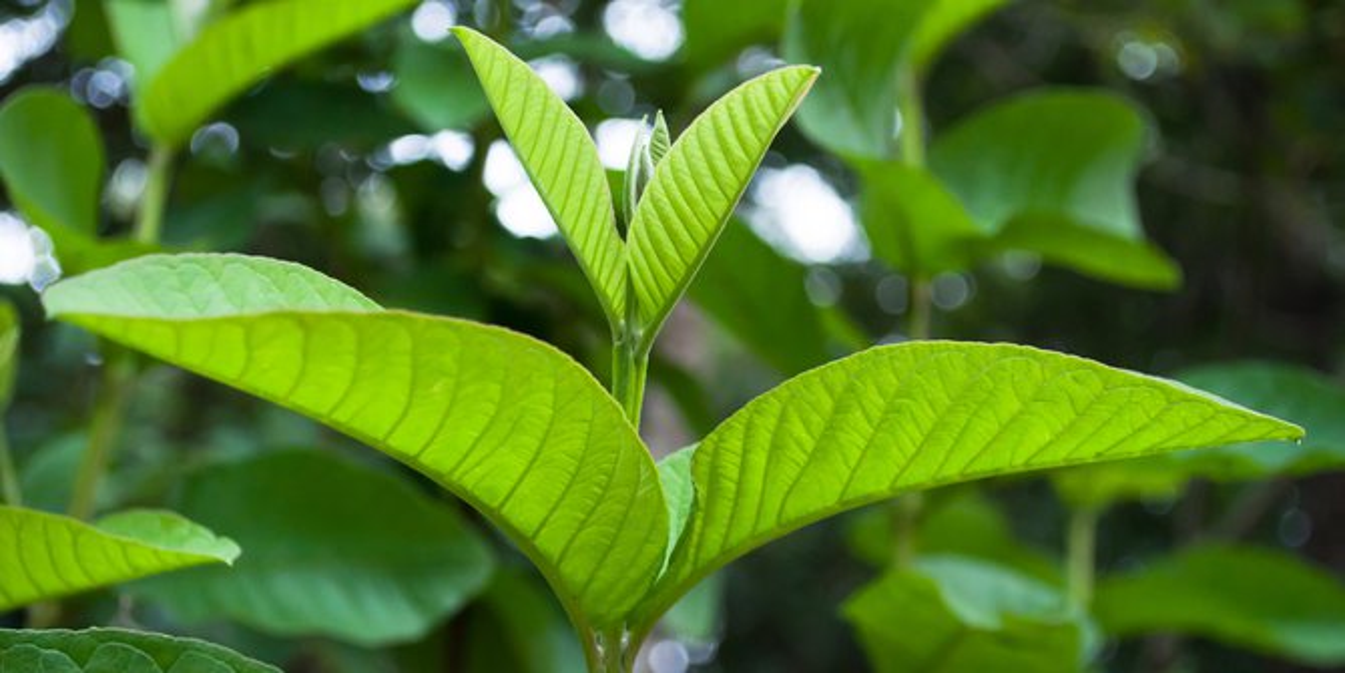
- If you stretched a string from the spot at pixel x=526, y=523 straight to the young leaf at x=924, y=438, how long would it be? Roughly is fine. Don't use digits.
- six centimetres
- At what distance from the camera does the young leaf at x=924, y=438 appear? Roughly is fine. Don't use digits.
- thirty-four centimetres
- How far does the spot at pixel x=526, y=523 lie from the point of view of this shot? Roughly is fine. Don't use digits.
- thirty-four centimetres
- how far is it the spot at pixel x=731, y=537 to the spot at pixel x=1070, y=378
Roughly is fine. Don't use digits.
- six centimetres
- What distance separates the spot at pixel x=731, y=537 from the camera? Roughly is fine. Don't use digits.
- thirty-four centimetres
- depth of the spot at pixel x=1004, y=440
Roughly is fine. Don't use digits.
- thirty-four centimetres
